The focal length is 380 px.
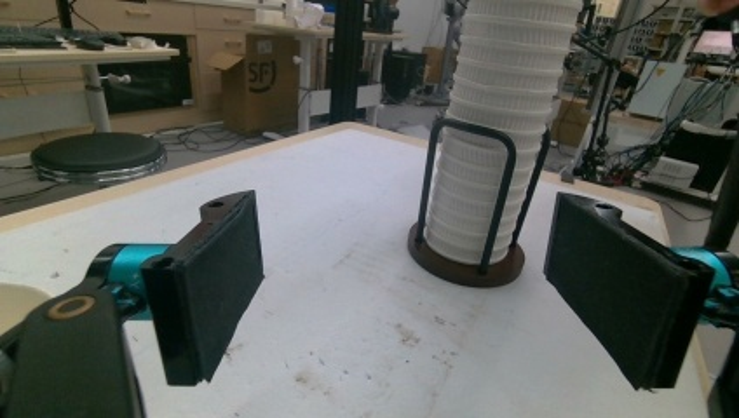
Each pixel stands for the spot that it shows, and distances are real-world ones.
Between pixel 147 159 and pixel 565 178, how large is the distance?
41.47 inches

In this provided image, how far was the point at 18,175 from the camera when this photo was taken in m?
1.69

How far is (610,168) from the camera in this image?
257.4 centimetres

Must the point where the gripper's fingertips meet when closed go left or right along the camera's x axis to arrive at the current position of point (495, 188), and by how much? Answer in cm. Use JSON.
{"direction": "right", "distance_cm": 8.7}

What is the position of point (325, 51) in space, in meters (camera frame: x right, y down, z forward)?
(-0.291, -1.024, 2.457)

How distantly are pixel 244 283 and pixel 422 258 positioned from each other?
0.26 metres

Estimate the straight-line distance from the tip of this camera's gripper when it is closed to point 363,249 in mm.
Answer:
236

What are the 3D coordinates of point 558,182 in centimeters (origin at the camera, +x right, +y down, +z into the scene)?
(29.1, -4.1, 58.1)

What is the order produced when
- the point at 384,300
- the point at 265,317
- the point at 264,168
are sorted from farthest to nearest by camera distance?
1. the point at 264,168
2. the point at 384,300
3. the point at 265,317

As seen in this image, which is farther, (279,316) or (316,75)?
(316,75)

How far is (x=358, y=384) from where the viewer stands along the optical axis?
0.722ft

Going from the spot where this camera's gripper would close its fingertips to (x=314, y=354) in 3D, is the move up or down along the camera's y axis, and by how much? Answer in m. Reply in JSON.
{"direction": "down", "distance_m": 0.084}

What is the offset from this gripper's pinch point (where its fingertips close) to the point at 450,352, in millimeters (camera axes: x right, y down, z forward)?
(43, 87, 134)

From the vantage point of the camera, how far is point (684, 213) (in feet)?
7.32

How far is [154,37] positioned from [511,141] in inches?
105.62

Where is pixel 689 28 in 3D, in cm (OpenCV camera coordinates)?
(378.4, -213.1, 445.2)

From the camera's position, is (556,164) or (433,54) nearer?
(556,164)

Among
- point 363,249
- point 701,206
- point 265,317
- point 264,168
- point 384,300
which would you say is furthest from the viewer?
point 701,206

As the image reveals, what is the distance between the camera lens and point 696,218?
85.59 inches

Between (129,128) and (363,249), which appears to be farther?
(129,128)

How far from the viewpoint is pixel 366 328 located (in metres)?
0.26

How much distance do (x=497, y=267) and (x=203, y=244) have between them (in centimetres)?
29.1

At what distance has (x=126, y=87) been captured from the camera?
7.545 feet

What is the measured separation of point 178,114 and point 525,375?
111.64 inches

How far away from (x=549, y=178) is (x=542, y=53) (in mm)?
377

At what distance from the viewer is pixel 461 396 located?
0.22 metres

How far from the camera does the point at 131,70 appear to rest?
228.2 centimetres
